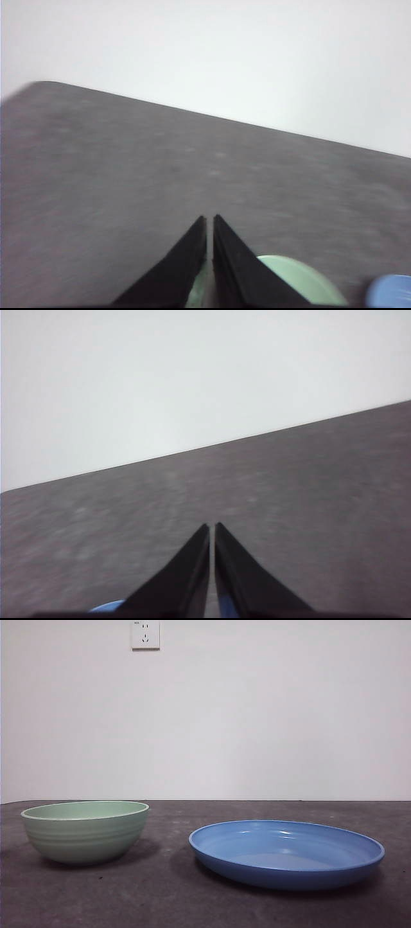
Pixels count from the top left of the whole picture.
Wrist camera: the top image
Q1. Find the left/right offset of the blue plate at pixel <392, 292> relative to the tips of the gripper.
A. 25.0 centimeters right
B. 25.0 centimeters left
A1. A. 25.0 centimeters right

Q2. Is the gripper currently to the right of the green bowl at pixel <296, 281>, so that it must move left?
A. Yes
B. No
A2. B. No

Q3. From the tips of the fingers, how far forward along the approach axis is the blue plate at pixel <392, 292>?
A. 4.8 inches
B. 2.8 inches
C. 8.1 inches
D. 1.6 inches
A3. C. 8.1 inches

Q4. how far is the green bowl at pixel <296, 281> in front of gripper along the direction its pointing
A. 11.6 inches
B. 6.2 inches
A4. B. 6.2 inches

